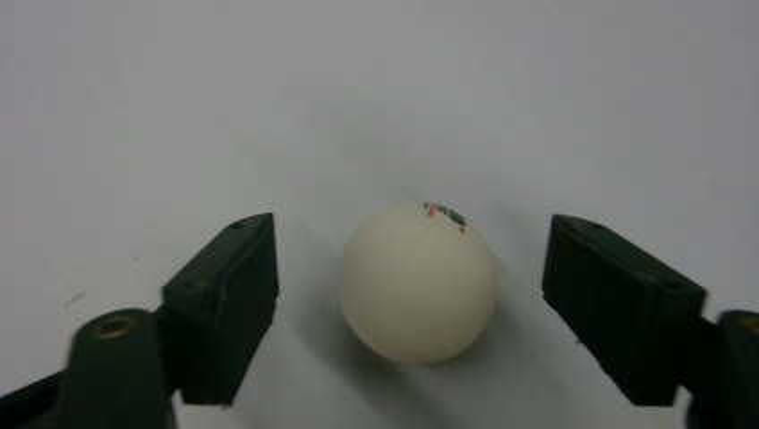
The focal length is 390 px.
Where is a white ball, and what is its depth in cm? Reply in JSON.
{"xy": [417, 267], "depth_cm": 8.5}
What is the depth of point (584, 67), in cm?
15.6
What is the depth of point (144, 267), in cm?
11.7
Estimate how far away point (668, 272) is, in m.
0.07
